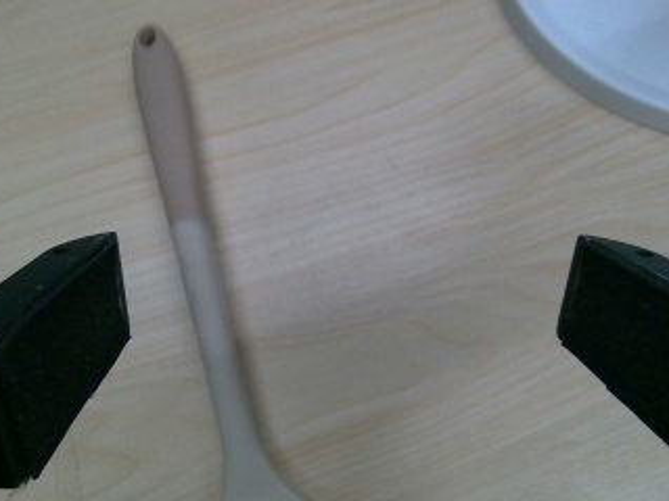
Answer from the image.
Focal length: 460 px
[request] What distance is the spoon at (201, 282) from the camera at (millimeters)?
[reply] Approx. 185mm.
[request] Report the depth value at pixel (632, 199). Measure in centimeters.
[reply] Approx. 20.3cm.
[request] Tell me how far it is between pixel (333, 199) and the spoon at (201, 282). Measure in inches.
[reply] Approx. 2.7in.
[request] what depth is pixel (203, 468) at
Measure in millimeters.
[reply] Approx. 168mm.
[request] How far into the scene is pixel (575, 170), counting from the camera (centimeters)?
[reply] Approx. 20.8cm.
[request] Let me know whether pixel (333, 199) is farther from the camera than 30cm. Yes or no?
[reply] No.
